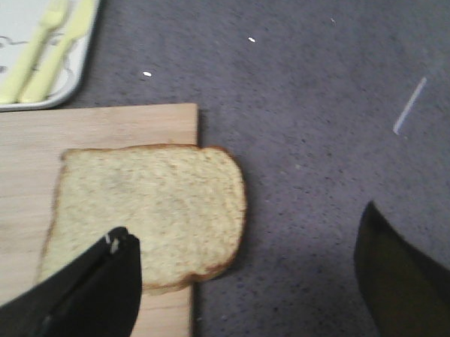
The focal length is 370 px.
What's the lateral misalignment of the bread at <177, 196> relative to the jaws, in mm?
I'd say 51 millimeters left.

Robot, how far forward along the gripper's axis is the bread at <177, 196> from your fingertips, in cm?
16.0 centimeters forward.

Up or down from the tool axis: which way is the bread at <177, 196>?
Go down.

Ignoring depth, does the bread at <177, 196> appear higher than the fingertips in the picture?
Yes.

